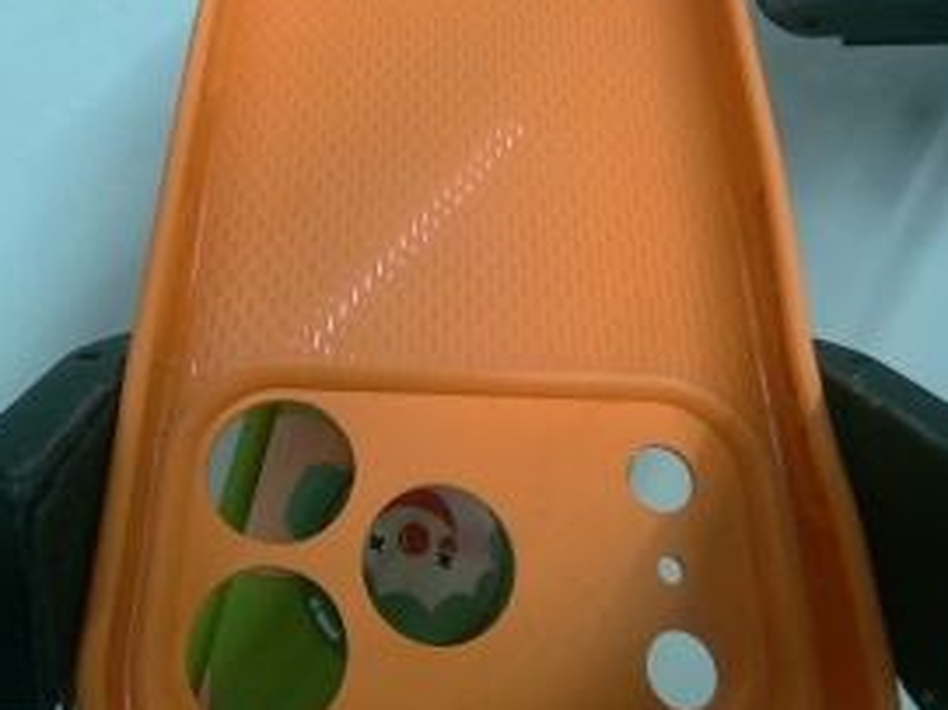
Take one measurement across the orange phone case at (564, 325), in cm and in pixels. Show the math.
Actual size ≈ 7.0 cm
Endpoints: (138, 325), (806, 325)
Size in the image = 806 - 138 = 668 px
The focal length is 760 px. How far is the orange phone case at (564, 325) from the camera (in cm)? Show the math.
Depth = focal length × actual size / size in the image = 760 × 7.0 / 668 = 8.0 cm
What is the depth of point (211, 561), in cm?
7.4
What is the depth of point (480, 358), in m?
0.08
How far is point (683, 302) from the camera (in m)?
0.09
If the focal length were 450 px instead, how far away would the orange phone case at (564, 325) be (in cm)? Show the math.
Depth = focal length × actual size / size in the image = 450 × 7.0 / 668 = 4.7 cm
